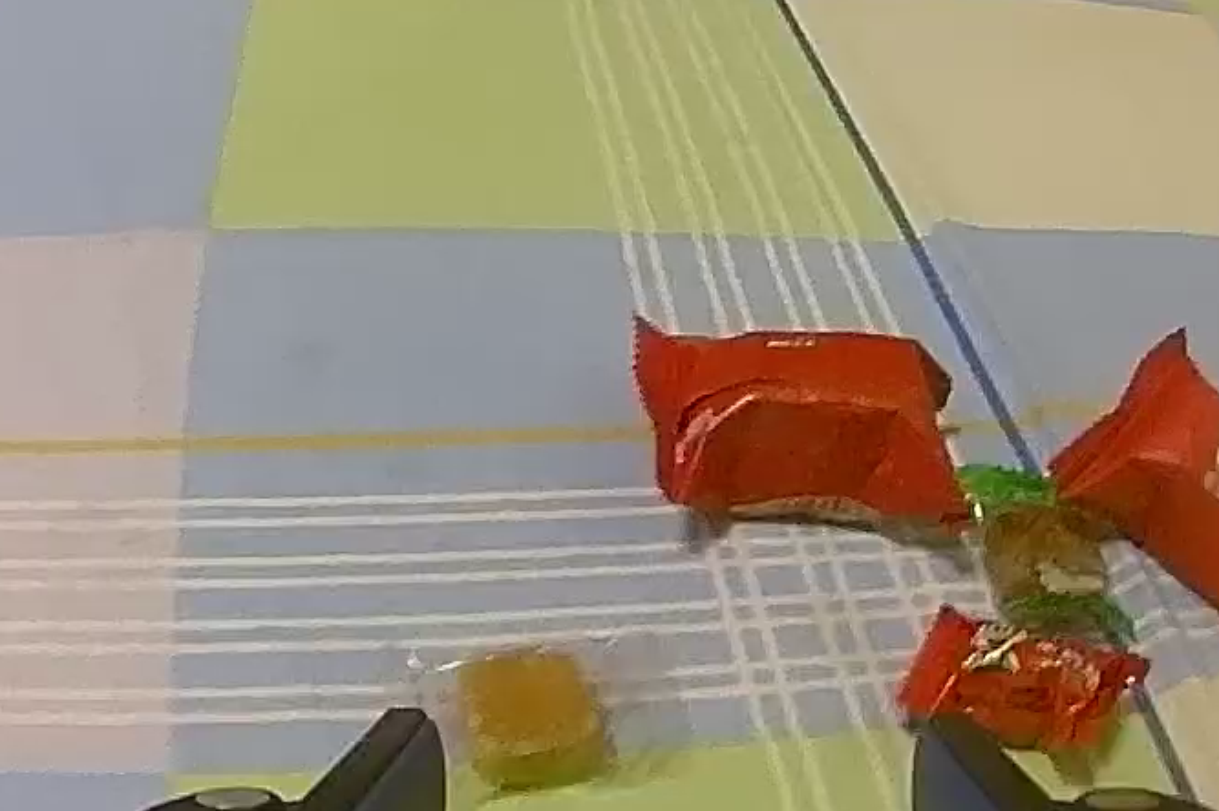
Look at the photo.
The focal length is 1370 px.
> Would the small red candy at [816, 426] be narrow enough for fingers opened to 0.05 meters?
yes
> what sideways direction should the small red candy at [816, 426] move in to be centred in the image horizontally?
left
